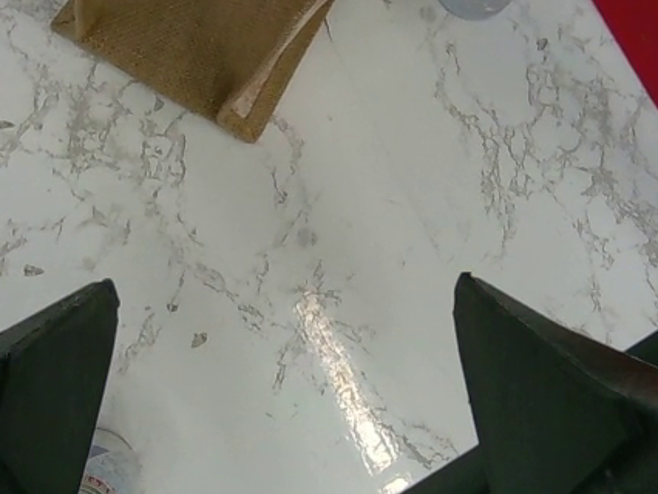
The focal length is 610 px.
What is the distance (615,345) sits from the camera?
445 millimetres

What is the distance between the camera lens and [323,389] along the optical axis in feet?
1.242

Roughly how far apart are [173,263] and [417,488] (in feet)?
0.679

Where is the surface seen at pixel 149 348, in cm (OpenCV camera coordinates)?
(-10.6, 5.9, 35.2)

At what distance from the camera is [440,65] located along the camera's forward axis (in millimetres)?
439

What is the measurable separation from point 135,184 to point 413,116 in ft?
0.643

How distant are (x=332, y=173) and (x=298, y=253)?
0.195 ft

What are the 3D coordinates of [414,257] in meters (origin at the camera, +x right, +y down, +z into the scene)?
(0.057, 0.006, 0.410)

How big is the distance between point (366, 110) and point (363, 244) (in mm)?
94

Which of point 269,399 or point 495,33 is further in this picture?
point 495,33

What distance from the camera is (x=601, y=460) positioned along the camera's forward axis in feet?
0.271

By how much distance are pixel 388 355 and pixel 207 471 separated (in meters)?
0.131

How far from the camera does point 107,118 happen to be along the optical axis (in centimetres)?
36.4

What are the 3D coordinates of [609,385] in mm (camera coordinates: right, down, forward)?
(38, 19, 84)

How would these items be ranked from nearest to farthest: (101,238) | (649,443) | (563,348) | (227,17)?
(649,443), (563,348), (227,17), (101,238)

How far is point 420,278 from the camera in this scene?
1.341ft

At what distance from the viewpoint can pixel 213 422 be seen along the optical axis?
1.170 feet

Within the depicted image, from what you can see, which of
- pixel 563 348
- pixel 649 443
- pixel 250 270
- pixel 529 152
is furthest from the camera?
pixel 529 152

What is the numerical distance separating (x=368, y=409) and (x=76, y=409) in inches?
11.23

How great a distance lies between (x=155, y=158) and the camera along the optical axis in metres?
0.369

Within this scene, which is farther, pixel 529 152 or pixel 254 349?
pixel 529 152

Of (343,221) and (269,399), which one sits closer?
(269,399)

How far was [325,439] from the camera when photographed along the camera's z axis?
1.229 feet
